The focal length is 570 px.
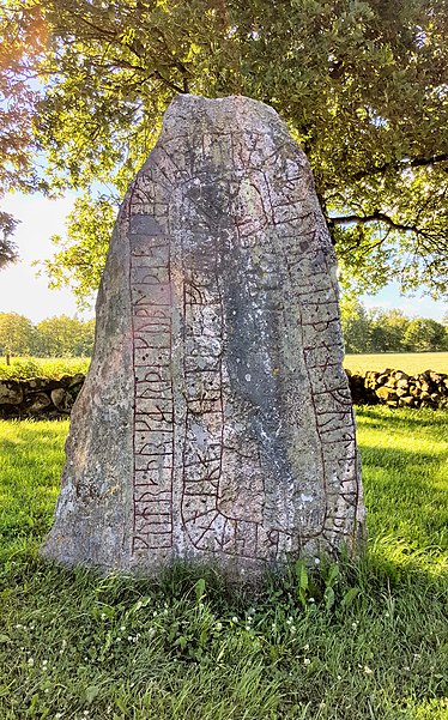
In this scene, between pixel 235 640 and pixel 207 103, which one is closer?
pixel 235 640

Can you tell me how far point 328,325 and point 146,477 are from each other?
57.8 inches

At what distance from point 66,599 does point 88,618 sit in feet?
0.72

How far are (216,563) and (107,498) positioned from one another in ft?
2.53

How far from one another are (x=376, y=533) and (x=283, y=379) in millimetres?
1638

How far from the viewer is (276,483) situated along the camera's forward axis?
346 cm

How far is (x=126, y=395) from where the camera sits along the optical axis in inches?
138

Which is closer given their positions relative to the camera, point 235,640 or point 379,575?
point 235,640

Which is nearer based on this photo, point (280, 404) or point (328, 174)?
point (280, 404)

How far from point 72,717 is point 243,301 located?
233 cm

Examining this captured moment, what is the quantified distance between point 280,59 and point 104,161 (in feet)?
19.1

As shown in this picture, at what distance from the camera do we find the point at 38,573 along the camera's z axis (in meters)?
3.45

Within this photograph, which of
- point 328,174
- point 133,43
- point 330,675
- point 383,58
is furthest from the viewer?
point 328,174

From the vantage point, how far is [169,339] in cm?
355

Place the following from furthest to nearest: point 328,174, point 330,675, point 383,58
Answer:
point 328,174 > point 383,58 > point 330,675

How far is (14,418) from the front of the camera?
9.90 m

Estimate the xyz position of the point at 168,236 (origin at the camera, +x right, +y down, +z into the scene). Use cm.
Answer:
(-35, -79, 363)

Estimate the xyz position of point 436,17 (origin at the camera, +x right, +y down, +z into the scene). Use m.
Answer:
(2.59, -4.17, 6.94)

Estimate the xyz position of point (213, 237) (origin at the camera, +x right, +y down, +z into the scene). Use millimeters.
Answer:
(-65, -775, 3615)

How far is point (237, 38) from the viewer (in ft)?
23.3

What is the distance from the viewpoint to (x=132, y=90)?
907 cm

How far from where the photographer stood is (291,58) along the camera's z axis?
21.4 feet

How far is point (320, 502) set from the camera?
138 inches
